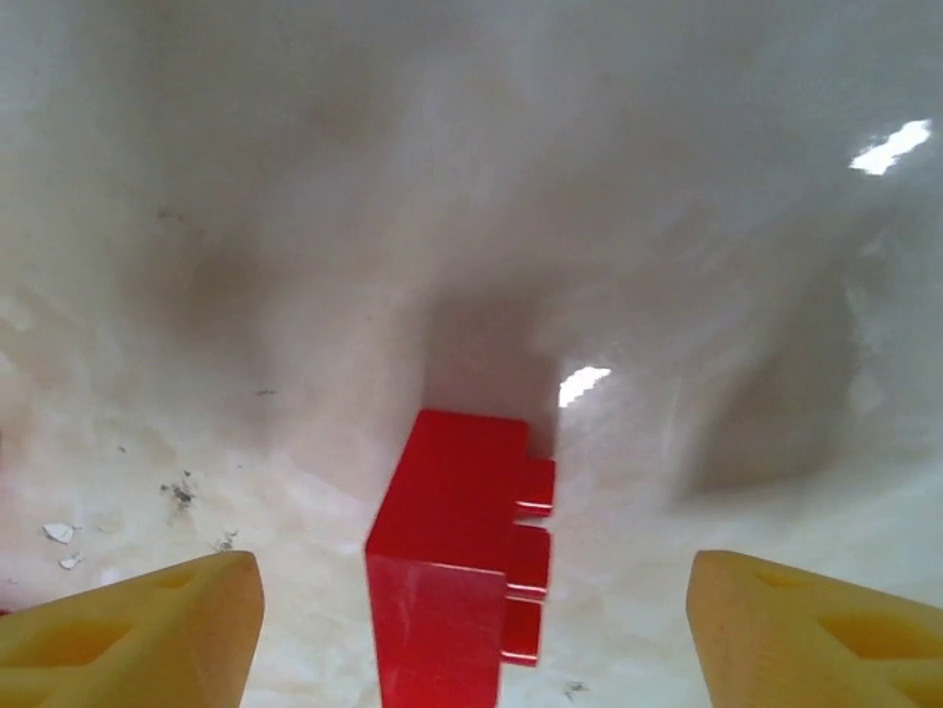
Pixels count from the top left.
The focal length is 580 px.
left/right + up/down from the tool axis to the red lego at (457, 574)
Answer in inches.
Left: 0.1 in, then up: 0.6 in.

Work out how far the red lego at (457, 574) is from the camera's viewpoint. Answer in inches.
Around 3.0 in.

